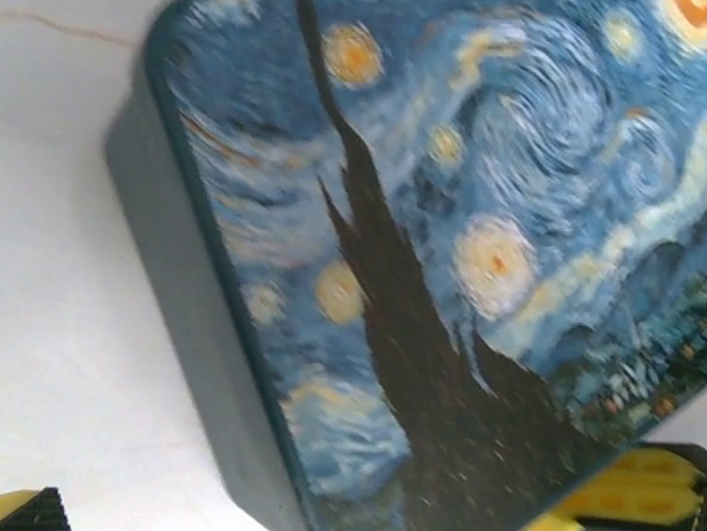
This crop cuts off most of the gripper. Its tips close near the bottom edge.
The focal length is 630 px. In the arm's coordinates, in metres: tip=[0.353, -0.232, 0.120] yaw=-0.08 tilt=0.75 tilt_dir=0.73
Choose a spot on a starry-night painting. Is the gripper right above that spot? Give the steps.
Starry-night painting: pixel (473, 167)
Going straight down, the gripper lands at: (300, 485)
Error right in the picture ≈ 0.042 m
Error up in the picture ≈ 0.064 m
Picture right, in the arm's axes = (cos(yaw), sin(yaw)) = (cos(-0.08), sin(-0.08)) = (0.997, -0.080)
Picture up, in the arm's axes = (-sin(yaw), cos(yaw)) = (0.080, 0.997)
Move = error right · picture right + error up · picture up = 0.042 · (0.997, -0.080) + 0.064 · (0.080, 0.997) = (0.047, 0.060) m
New position = tip + move = (0.353, -0.232) + (0.047, 0.060) = (0.400, -0.172) m
Distance to move = √(0.047² + 0.060²) = 0.076 m
Lined up (within 0.02 m)? 0.076 ≥ 0.02, so no
